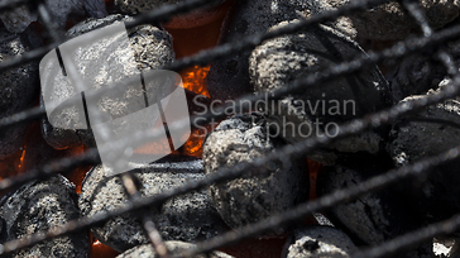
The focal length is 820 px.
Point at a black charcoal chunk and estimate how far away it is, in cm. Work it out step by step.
Position in the image: (164, 216)
Opposite edges: (80, 204), (212, 205)
Size in the image = √((212 - 80)² + (205 - 204)²) = 132 px
Physical size ≈ 5.3 cm
Depth = focal length × physical size / size in the image = 820 × 5.3 / 132 = 32.9 cm
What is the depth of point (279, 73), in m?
0.306
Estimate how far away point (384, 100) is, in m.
0.321
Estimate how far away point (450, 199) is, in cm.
30.3
